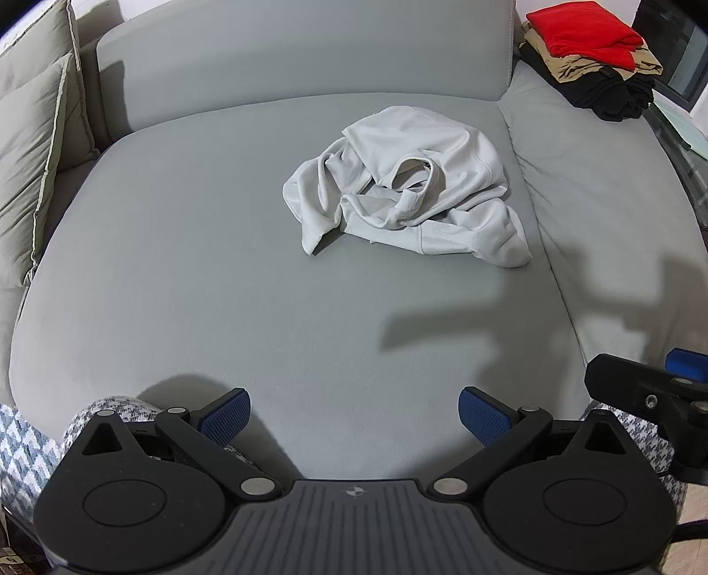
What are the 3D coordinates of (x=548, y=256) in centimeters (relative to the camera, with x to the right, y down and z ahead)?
(23.5, -7.0, 35.5)

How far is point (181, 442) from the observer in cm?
7.6

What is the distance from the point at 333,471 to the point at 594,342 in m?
0.292

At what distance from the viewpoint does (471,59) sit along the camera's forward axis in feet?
1.487

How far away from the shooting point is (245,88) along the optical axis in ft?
1.718

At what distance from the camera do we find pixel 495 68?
18.02 inches

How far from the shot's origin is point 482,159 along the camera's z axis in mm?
342

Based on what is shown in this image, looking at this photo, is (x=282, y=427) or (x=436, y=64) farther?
(x=436, y=64)

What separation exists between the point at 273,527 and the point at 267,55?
69.8 cm

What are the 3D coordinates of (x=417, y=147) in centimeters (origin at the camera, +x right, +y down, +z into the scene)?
(7.3, -20.2, 36.4)

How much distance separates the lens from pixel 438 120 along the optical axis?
1.201ft

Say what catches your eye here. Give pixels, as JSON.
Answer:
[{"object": "crumpled pale grey sweatshirt", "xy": [409, 187]}]

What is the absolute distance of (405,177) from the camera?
1.207 ft

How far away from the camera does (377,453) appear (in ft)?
0.884

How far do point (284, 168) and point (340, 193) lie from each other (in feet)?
0.331

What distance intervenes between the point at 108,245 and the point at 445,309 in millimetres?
502

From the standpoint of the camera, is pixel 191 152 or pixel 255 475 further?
pixel 191 152

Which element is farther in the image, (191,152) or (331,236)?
(191,152)
